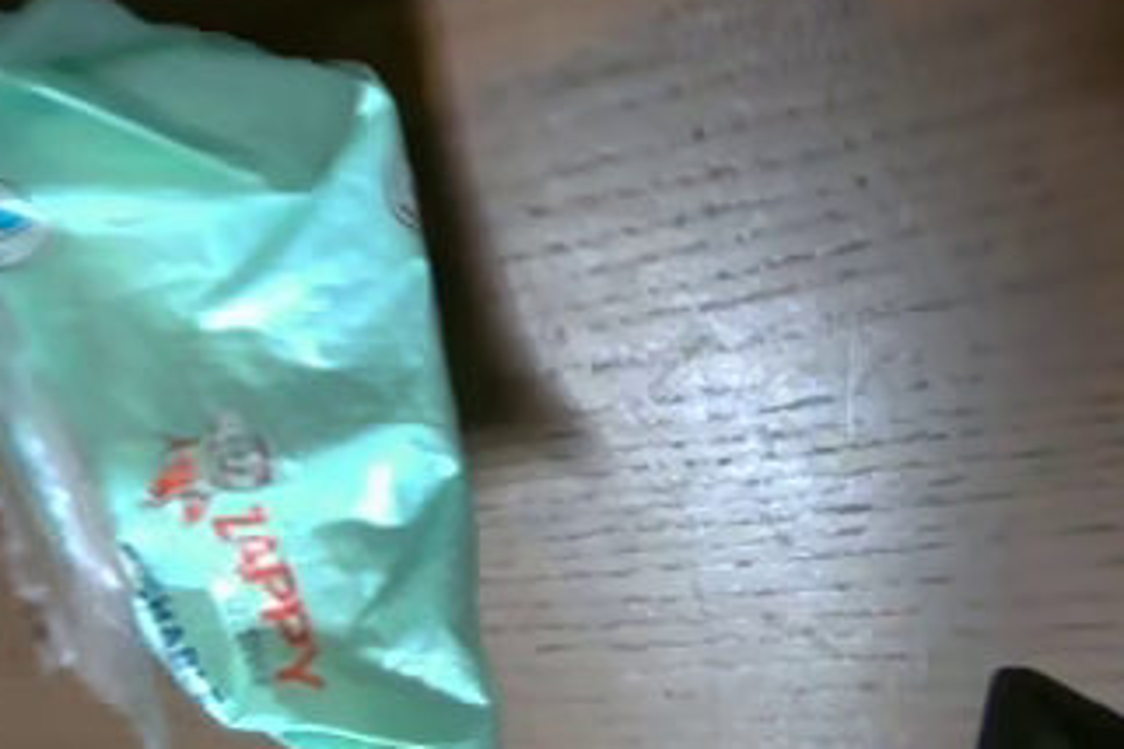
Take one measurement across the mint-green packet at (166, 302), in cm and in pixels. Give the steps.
True size ≈ 9.4 cm
Endpoints: (113, 4), (244, 728)
Size in pixels = sqrt((244 - 113)^2 + (728 - 4)^2) = 736 px
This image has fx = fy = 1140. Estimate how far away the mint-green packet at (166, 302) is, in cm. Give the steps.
Distance from the camera = focal length * true size / size in pixels = 1140 * 9.4 / 736 = 14.6 cm
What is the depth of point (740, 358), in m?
0.151
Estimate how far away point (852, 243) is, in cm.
13.8
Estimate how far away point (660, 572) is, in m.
0.176
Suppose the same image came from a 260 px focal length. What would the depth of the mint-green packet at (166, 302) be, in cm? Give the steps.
Distance from the camera = focal length * true size / size in pixels = 260 * 9.4 / 736 = 3.3 cm
